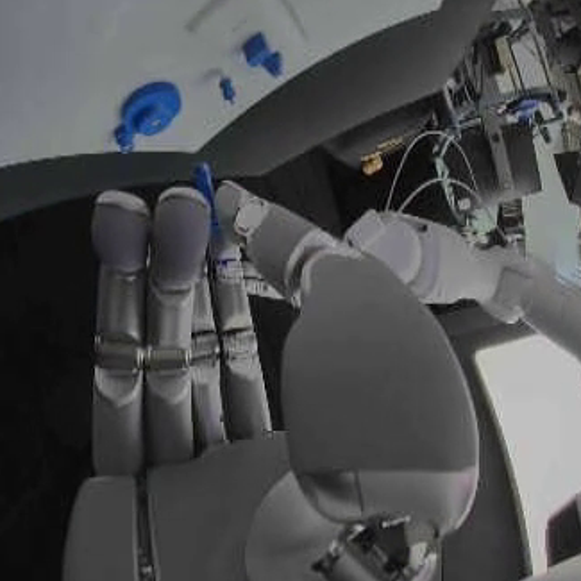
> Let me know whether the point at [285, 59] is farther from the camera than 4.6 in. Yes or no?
yes
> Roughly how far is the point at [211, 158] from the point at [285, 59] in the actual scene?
I get 251 mm.
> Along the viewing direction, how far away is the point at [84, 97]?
123 mm.
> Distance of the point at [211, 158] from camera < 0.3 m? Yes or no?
no
